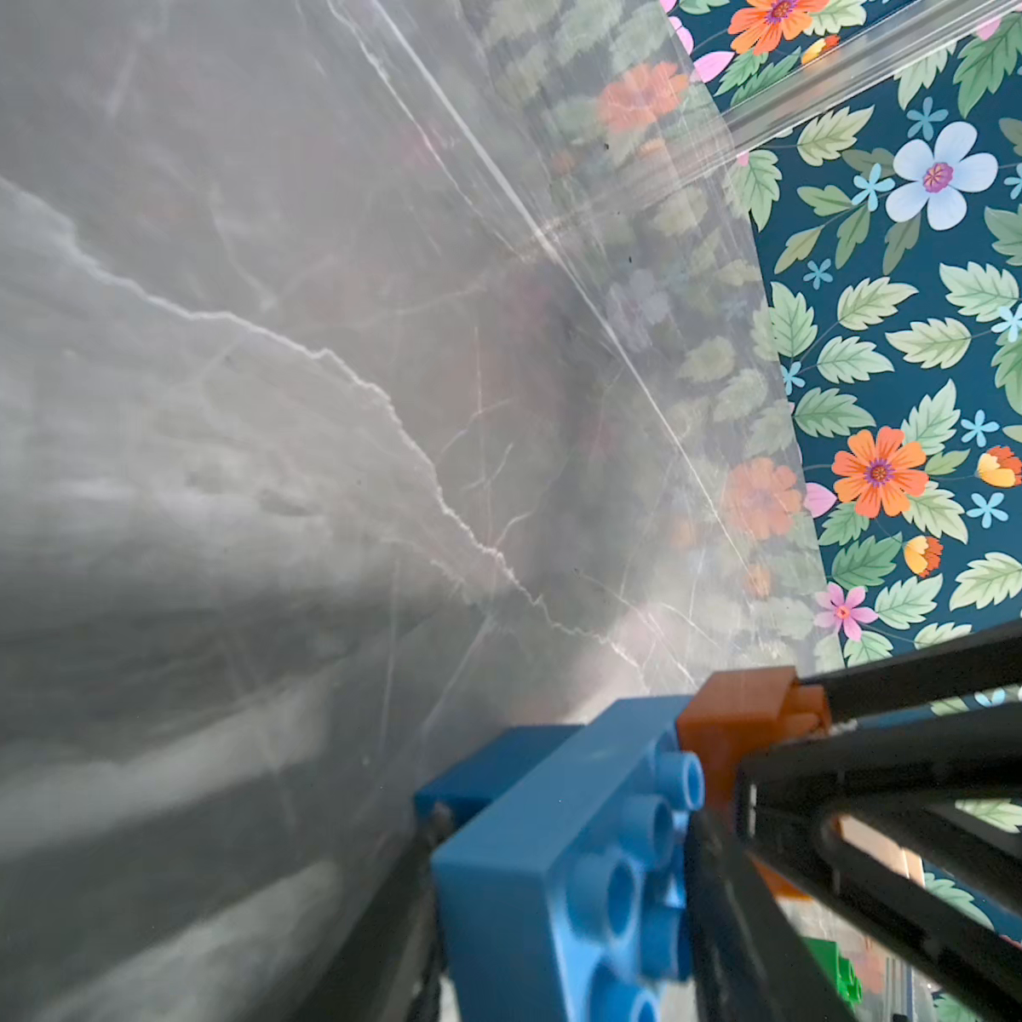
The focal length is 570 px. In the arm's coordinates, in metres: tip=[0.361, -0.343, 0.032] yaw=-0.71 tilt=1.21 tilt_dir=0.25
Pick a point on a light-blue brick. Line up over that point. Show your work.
Light-blue brick: pixel (568, 885)
Spot straight below the gripper: (578, 837)
Offset right in the image ≈ -0.025 m
Offset up in the image ≈ -0.002 m
Image right, in the arm's axes = (cos(yaw), sin(yaw)) = (cos(-0.71), sin(-0.71)) = (0.758, -0.652)
Image up, in the arm's axes = (-sin(yaw), cos(yaw)) = (0.652, 0.758)
Move = offset right × image right + offset up × image up = -0.025 × (0.758, -0.652) + (-0.002) × (0.652, 0.758) = (-0.020, 0.015) m
Target = tip + move = (0.361, -0.343) + (-0.020, 0.015) = (0.341, -0.328) m
Length of the move = √((-0.020)² + 0.015²) = 0.025 m
Lined up to begin with (within 0.02 m)? 0.025 ≥ 0.02, so no
